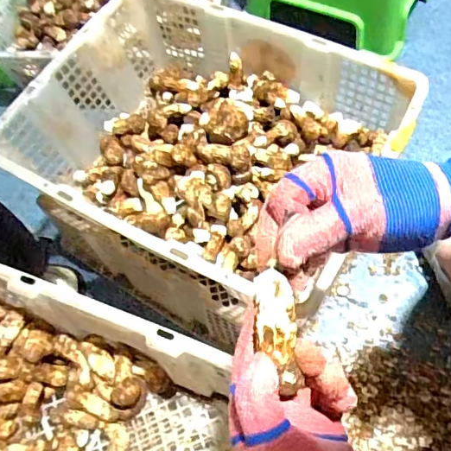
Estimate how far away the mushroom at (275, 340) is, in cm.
28.4
